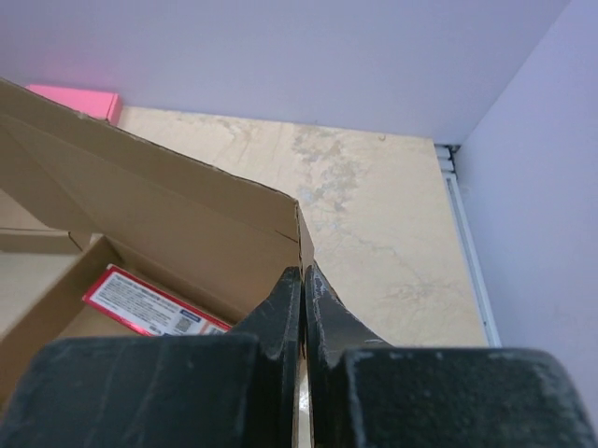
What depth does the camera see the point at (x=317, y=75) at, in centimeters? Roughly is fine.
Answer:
54
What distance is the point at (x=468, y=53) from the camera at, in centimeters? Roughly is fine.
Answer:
51
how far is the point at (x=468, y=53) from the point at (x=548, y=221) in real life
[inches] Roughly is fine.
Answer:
10
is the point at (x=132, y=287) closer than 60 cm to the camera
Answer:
yes
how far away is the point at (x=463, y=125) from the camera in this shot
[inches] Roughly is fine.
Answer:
25
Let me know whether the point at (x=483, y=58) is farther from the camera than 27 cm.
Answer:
yes
